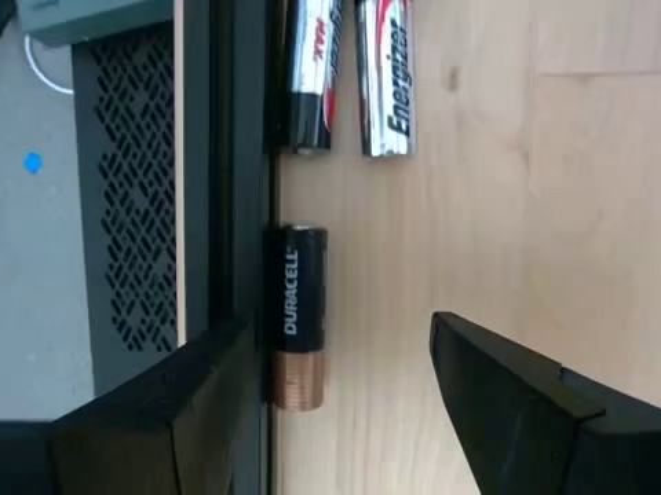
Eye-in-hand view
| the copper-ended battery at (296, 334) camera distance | 11.1 centimetres |
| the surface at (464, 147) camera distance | 11.5 centimetres |
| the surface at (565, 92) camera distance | 11.1 centimetres |
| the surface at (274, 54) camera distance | 10.7 centimetres |
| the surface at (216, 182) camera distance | 10.6 centimetres |
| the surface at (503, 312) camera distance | 11.9 centimetres |
